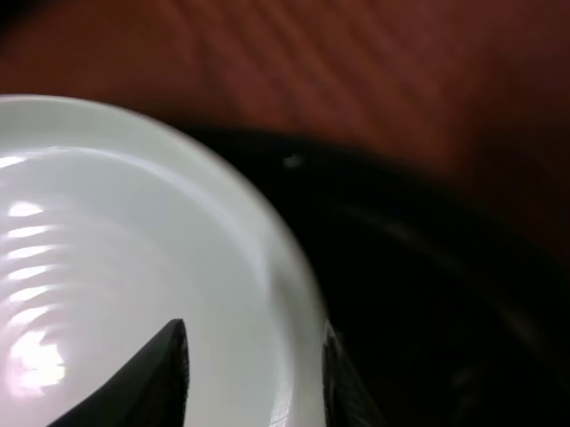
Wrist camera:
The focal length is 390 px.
Along the camera's viewing axis, the spot at x=71, y=236 is 6 inches out.
The depth of the spot at x=147, y=102 is 6 inches.
The depth at the spot at x=18, y=278 is 6 inches.
